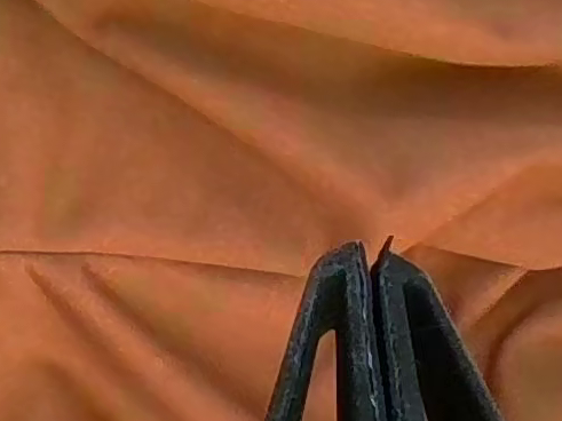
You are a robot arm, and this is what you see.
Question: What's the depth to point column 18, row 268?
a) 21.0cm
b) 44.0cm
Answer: a)

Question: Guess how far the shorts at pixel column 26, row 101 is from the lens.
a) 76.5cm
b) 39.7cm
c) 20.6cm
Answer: c)

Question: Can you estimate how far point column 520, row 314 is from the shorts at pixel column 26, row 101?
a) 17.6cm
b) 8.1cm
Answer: a)

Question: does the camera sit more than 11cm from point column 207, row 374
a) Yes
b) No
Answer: a)

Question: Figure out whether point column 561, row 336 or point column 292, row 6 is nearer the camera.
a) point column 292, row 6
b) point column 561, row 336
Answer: a)

